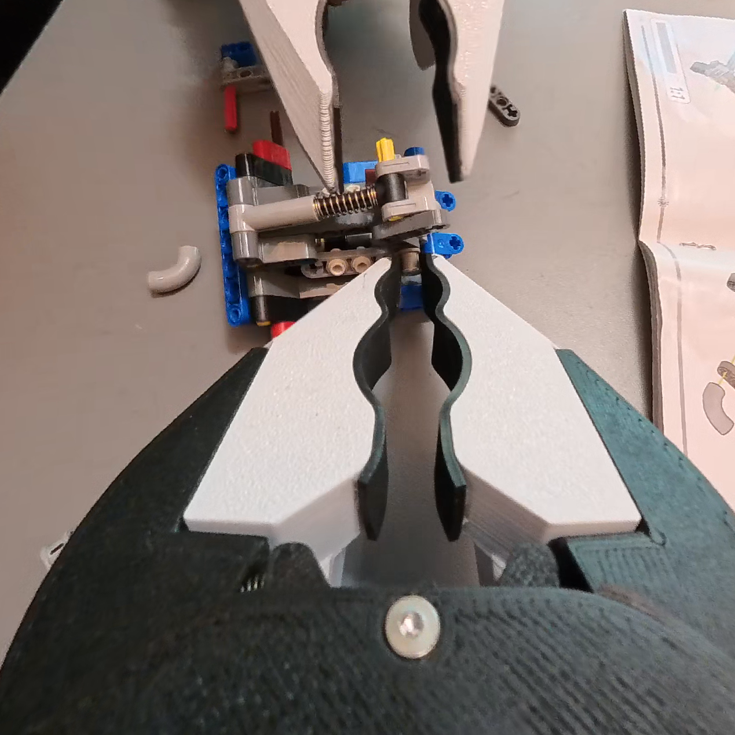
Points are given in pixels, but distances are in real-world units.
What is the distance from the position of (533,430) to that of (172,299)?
14.7 cm

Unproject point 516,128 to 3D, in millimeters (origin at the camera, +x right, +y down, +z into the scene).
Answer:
(66, -105, 186)

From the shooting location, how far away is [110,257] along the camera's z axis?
7.32 inches

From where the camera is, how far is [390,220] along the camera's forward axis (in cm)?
12.5

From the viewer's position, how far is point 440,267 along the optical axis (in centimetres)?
11.9

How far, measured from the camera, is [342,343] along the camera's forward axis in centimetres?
9.7

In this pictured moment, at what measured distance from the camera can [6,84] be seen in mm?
221

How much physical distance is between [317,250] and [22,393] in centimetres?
11.5

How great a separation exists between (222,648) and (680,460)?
0.07 metres

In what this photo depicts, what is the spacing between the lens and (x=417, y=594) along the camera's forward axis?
5.7cm

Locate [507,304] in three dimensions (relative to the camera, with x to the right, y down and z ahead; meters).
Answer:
(0.052, -0.024, 0.166)

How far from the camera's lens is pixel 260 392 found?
88 mm

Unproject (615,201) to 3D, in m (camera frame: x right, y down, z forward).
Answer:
(0.101, -0.067, 0.173)

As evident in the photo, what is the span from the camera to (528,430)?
7.7cm

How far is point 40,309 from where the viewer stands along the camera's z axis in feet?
0.60
